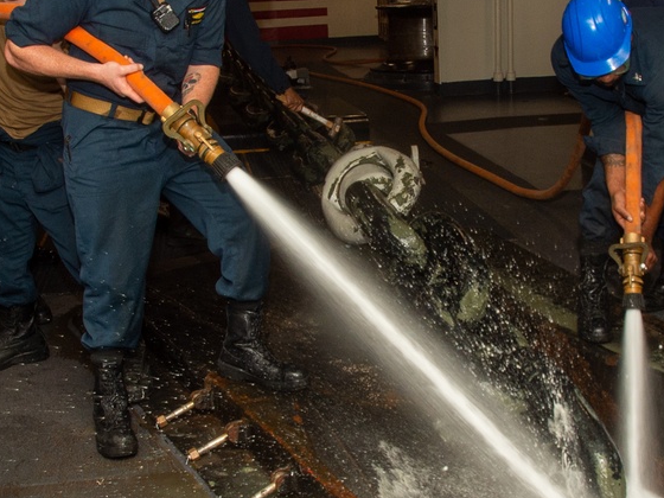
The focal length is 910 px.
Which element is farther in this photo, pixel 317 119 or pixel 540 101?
pixel 540 101

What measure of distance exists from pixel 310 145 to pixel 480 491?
2.47 metres

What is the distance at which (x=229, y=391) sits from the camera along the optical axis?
311 cm

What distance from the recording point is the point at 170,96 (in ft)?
9.98

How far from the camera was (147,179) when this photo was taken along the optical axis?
2.98 meters

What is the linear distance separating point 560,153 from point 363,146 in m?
3.90

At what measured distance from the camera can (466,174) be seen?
6.78 m

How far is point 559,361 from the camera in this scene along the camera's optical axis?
334cm

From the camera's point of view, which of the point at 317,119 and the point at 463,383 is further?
the point at 317,119

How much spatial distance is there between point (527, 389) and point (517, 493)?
0.46 metres

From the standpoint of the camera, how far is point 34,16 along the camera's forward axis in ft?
8.85

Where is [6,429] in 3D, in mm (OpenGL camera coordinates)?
(-1139, -635, -3280)

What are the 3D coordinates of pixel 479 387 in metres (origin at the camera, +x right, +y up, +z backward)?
(0.56, -0.52, -3.41)

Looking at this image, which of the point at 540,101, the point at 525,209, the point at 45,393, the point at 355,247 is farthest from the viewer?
the point at 540,101

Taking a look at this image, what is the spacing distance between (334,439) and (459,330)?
79 cm

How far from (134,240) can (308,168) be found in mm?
2017

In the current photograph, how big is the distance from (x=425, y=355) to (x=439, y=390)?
26 centimetres

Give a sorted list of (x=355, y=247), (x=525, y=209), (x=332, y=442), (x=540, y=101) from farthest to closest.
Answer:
(x=540, y=101) > (x=525, y=209) > (x=355, y=247) > (x=332, y=442)

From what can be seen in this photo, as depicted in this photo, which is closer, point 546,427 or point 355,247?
point 546,427

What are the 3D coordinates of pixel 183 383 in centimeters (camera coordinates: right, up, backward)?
(-56, -51, -350)

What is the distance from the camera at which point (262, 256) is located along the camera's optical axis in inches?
128

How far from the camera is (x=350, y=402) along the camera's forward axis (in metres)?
3.28

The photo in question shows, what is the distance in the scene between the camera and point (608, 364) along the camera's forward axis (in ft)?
10.2
